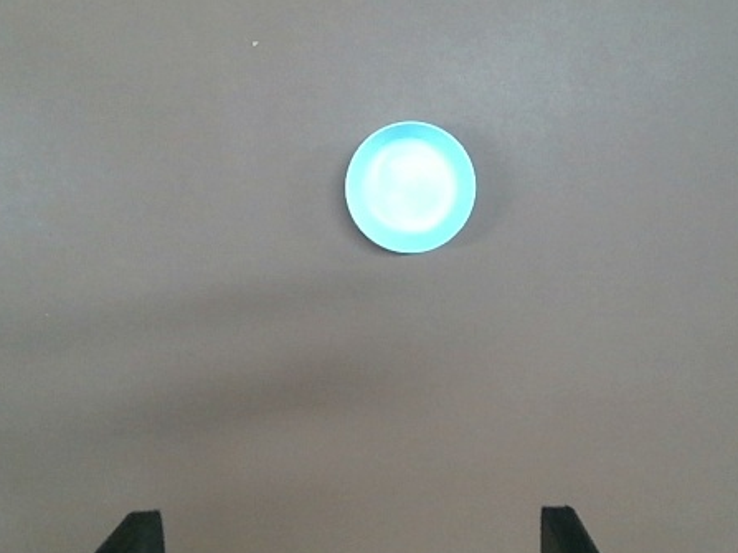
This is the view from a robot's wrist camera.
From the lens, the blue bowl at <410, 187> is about 622 millimetres away.
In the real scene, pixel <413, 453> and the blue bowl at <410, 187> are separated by 280 millimetres, point to point.
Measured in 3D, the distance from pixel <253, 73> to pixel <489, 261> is 293 millimetres.
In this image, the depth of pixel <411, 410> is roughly 667 millimetres.
